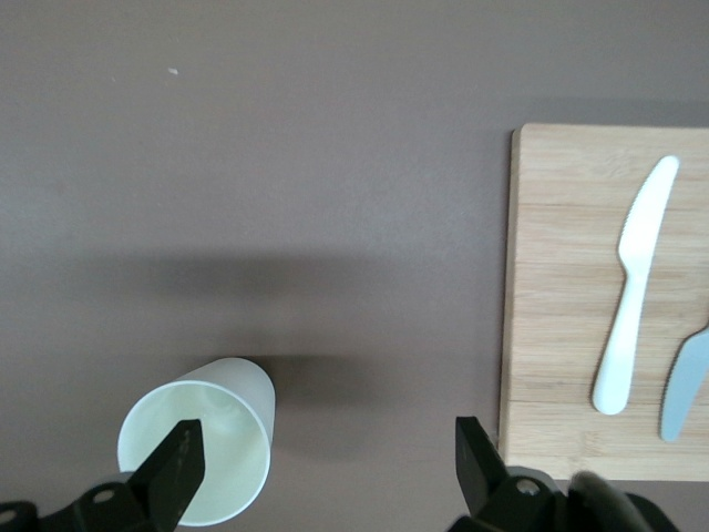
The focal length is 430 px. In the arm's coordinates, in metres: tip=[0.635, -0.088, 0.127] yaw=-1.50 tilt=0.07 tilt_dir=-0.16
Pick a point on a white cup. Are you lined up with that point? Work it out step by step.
White cup: at (235, 477)
Where the gripper would land: (336, 345)
Offset right in the picture ≈ -0.056 m
Offset up in the picture ≈ -0.061 m
Picture right, in the arm's axes = (cos(yaw), sin(yaw)) = (cos(-1.50), sin(-1.50)) = (0.071, -0.997)
Picture up, in the arm's axes = (-sin(yaw), cos(yaw)) = (0.997, 0.071)
Move = offset right × picture right + offset up × picture up = -0.056 × (0.071, -0.997) + (-0.061) × (0.997, 0.071) = (-0.065, 0.052) m
Goal = tip + move = (0.635, -0.088) + (-0.065, 0.052) = (0.570, -0.036) m
Length of the move = √((-0.065)² + 0.052²) = 0.083 m
Lined up (within 0.02 m)? 0.083 ≥ 0.02, so no
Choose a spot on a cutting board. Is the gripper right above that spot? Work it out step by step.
Cutting board: at (579, 176)
Where the gripper would land: (336, 345)
Offset right in the picture ≈ 0.161 m
Offset up in the picture ≈ 0.112 m
Picture right, in the arm's axes = (cos(yaw), sin(yaw)) = (cos(-1.50), sin(-1.50)) = (0.071, -0.997)
Picture up, in the arm's axes = (-sin(yaw), cos(yaw)) = (0.997, 0.071)
Move = offset right × picture right + offset up × picture up = 0.161 × (0.071, -0.997) + 0.112 × (0.997, 0.071) = (0.123, -0.153) m
Goal = tip + move = (0.635, -0.088) + (0.123, -0.153) = (0.758, -0.241) m
Length of the move = √(0.123² + (-0.153)²) = 0.196 m
Lined up (within 0.02 m)? 0.196 ≥ 0.02, so no
